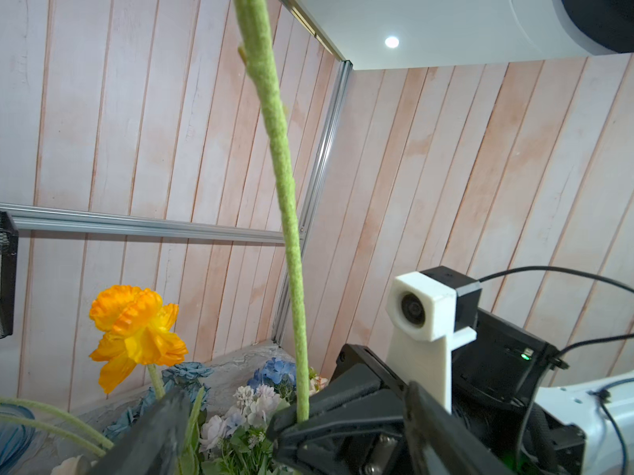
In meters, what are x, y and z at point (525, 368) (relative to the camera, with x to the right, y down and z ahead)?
(0.151, 0.090, 0.207)

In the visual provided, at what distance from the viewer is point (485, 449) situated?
0.07 meters

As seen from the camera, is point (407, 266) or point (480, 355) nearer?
point (480, 355)

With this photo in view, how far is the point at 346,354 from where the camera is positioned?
0.21 meters

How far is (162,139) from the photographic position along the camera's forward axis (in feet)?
1.78

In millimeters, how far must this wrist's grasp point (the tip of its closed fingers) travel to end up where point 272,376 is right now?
585

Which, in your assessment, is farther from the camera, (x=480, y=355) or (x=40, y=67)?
(x=40, y=67)

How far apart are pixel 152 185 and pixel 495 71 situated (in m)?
0.86

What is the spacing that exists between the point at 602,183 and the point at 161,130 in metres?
0.93

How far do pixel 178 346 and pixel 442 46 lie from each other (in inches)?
33.09

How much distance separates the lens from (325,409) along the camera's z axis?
0.521 ft

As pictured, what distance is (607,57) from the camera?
61.7 cm

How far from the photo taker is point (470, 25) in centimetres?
62.6

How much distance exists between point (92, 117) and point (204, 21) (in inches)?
11.78

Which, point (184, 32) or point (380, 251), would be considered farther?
point (380, 251)

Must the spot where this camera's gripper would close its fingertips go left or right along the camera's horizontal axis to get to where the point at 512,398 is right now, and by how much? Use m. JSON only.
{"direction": "right", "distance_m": 0.155}

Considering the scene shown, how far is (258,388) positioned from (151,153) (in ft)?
1.65

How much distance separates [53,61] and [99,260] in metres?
0.32

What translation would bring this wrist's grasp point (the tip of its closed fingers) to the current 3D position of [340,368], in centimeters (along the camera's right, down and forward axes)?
(2.7, 4.4, 12.0)

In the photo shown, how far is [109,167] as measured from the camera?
1.566 ft

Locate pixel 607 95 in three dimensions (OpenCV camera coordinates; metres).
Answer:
(0.593, -0.274, 0.615)

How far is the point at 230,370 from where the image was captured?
750mm

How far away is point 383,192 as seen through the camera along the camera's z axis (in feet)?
2.78

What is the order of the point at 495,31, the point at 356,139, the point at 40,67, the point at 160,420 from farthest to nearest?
the point at 356,139 → the point at 495,31 → the point at 40,67 → the point at 160,420

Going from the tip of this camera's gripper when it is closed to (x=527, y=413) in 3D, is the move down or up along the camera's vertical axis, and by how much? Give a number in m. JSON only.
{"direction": "down", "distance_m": 0.070}

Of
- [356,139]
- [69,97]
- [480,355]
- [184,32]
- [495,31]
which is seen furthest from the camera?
[356,139]

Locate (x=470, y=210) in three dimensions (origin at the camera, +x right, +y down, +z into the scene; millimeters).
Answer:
(393, -63, 732)
